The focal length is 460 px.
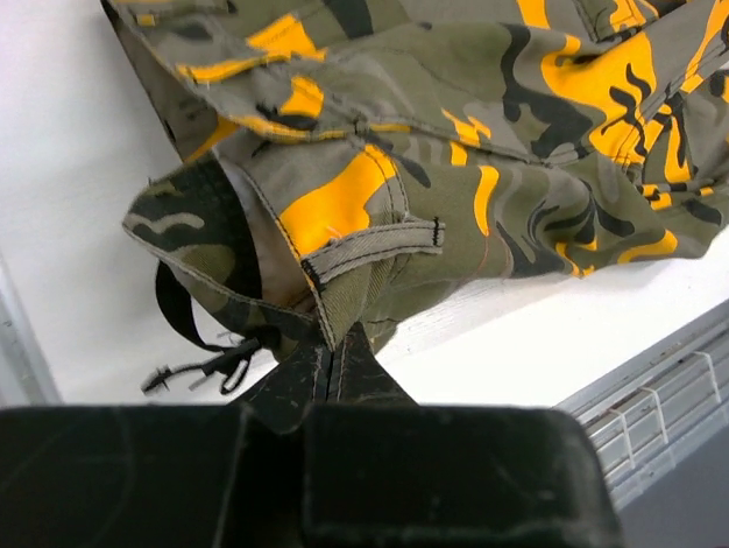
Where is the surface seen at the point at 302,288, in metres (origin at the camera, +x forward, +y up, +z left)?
(0.152, -0.005, 0.021)

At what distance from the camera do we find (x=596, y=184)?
1.123 feet

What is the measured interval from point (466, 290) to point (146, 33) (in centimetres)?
26.8

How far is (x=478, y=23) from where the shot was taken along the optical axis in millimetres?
290

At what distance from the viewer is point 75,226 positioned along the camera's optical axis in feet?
0.827

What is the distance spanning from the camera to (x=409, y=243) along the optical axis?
151 millimetres

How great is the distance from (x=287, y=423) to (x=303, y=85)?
0.510 feet

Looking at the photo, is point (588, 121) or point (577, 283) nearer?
point (588, 121)

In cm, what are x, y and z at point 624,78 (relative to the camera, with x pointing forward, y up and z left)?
(36.5, 15.5, -20.7)

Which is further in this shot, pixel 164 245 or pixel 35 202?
pixel 35 202

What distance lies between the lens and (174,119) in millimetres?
234

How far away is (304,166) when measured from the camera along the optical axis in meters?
0.161

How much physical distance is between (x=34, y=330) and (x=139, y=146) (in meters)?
0.118

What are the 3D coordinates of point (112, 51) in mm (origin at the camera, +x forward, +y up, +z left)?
(258, 127, 144)

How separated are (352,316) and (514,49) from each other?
0.260 meters

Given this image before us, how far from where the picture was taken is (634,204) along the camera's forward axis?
343mm

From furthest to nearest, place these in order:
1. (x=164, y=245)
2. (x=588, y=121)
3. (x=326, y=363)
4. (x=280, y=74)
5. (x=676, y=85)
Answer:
(x=676, y=85)
(x=588, y=121)
(x=280, y=74)
(x=164, y=245)
(x=326, y=363)

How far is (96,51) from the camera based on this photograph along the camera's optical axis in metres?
0.254

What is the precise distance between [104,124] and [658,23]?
0.429 meters

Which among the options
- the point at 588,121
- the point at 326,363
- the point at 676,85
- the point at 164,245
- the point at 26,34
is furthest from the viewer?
the point at 676,85

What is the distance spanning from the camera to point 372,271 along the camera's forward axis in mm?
144

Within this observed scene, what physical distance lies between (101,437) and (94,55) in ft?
0.957

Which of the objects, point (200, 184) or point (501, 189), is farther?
point (501, 189)
